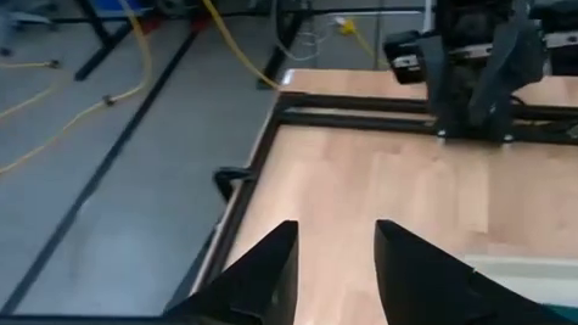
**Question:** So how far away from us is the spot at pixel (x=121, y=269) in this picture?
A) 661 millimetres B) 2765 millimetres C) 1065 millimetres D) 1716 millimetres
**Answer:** D

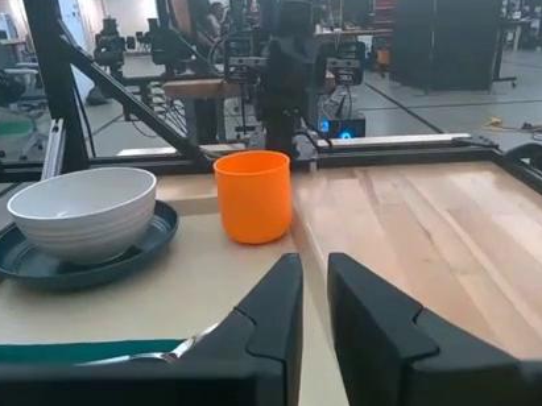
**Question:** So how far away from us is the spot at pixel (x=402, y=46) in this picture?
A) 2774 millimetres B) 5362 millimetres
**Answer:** B

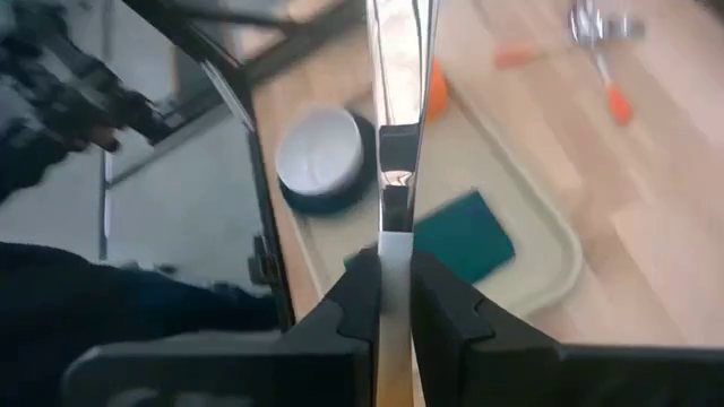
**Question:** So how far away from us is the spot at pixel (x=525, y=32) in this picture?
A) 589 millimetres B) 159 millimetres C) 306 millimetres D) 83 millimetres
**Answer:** A

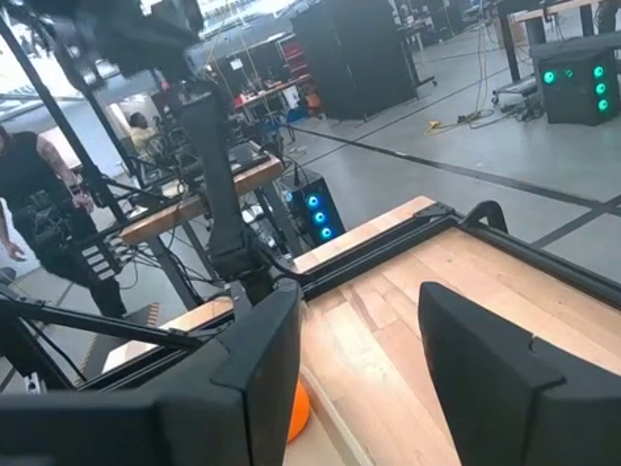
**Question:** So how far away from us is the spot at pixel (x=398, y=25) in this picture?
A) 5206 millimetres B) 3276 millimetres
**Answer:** A

